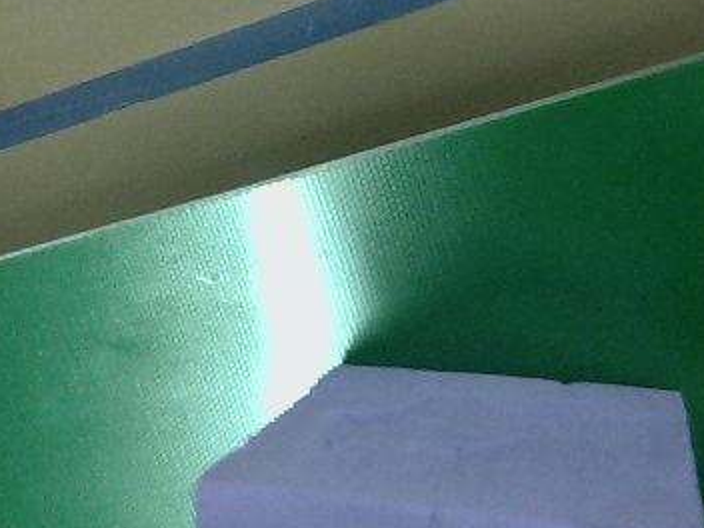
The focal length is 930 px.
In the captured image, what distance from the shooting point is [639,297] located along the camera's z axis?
0.493ft

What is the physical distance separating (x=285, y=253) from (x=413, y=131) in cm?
6.9

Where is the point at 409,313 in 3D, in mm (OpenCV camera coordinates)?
(10, 9, 163)

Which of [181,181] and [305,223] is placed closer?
[305,223]

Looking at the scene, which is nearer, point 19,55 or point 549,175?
point 549,175

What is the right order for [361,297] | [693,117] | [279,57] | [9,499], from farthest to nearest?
[279,57], [9,499], [361,297], [693,117]

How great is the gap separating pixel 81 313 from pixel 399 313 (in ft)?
0.21

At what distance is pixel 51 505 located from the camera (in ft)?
0.63

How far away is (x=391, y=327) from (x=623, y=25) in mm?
94

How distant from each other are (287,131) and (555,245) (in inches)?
3.95

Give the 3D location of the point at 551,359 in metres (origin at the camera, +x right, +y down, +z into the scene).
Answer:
(0.034, 0.016, 0.156)

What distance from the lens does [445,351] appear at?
16.2cm

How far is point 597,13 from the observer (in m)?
0.21

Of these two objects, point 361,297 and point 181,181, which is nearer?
point 361,297

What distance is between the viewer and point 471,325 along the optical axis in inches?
6.28

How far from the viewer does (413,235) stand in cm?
16.1

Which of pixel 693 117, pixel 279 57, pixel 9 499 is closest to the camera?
pixel 693 117

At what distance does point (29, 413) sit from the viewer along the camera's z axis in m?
0.19

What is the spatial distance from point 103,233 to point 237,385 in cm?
3.9

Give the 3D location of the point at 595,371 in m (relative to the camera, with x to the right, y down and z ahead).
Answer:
(0.041, 0.018, 0.154)

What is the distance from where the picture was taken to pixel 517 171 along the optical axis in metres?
0.15

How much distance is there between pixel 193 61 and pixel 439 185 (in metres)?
0.11

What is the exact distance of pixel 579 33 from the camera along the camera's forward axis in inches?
8.26
